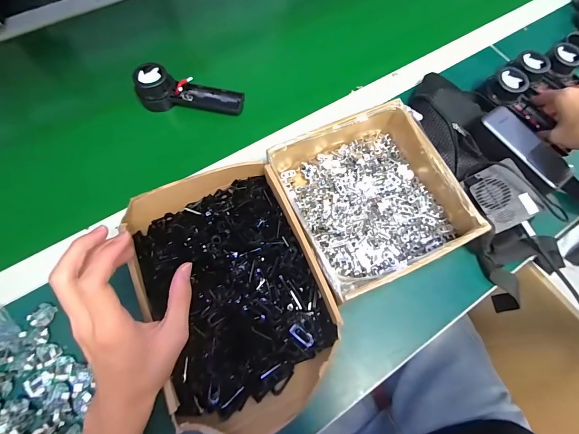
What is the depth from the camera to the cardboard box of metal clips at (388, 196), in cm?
40.1
